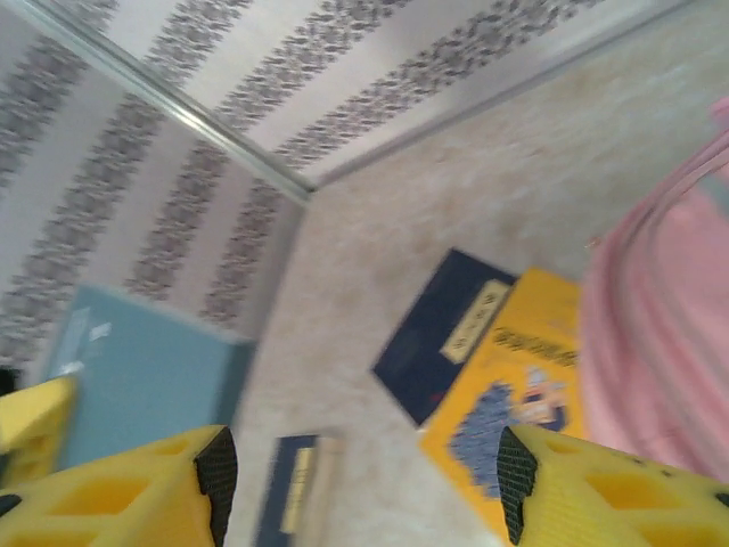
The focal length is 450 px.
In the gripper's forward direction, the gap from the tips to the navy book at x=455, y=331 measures 13 in.
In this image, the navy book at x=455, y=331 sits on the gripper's right.
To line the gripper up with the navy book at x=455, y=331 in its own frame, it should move 4 in right and 7 in down.
